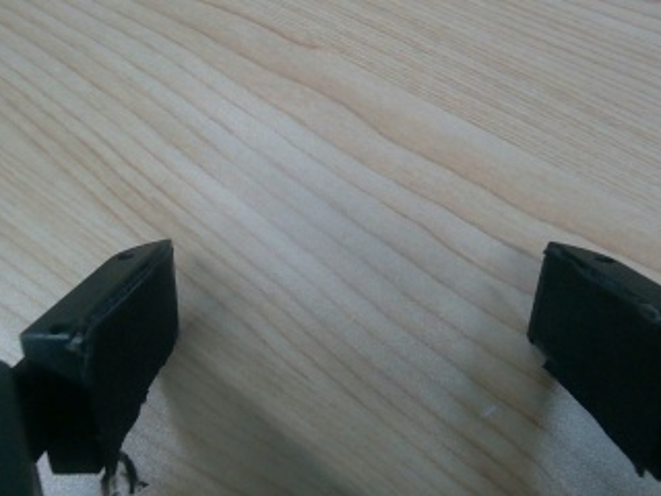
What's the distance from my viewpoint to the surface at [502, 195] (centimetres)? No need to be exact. 14 cm
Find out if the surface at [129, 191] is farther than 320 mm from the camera No
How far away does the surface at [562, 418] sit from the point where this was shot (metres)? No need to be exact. 0.12 m
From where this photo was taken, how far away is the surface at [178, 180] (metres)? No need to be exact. 0.14 m
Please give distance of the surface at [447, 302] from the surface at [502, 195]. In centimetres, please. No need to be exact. 4 cm
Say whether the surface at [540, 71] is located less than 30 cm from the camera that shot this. Yes
